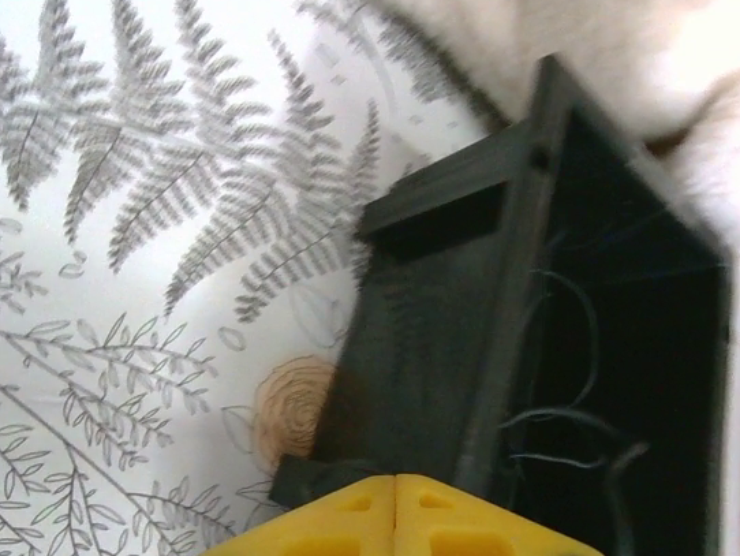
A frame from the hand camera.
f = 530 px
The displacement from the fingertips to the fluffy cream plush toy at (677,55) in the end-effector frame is 93 mm to the right, 71 mm up and 120 mm forward.
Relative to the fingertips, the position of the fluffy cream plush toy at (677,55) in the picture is higher.
